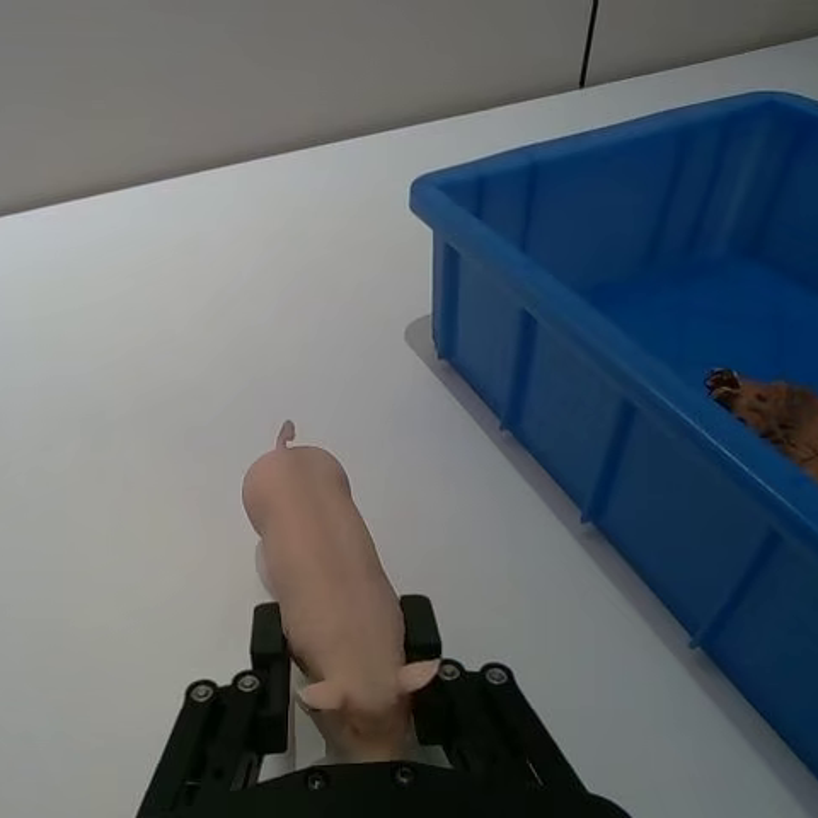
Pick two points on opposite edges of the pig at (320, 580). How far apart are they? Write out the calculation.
True size ~ 7.6 cm
Edges: (260, 457), (403, 751)
Size in pixels = sqrt((403 - 260)**2 + (751 - 457)**2) = 327 px
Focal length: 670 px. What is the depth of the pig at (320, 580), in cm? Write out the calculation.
Distance = focal length * true size / size in pixels = 670 * 7.6 / 327 = 15.6 cm
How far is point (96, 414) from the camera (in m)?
0.26
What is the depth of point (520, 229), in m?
0.26
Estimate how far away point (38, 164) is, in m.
0.40
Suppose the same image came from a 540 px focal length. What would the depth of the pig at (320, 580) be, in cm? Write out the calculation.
Distance = focal length * true size / size in pixels = 540 * 7.6 / 327 = 12.6 cm
